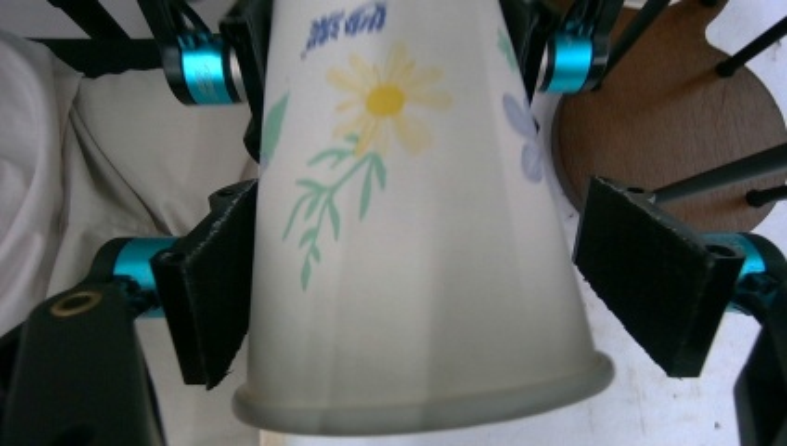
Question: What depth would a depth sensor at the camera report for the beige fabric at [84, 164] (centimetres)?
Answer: 35 centimeters

